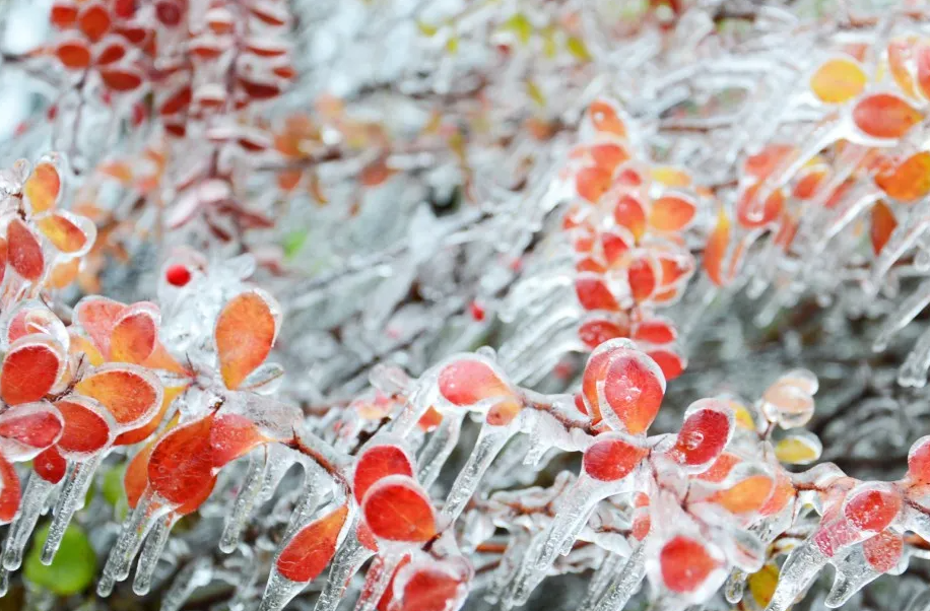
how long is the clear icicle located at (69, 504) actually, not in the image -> 24 mm
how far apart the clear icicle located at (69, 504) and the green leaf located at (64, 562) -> 142 mm
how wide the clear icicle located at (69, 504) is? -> 5 mm
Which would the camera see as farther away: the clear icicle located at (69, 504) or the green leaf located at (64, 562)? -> the green leaf
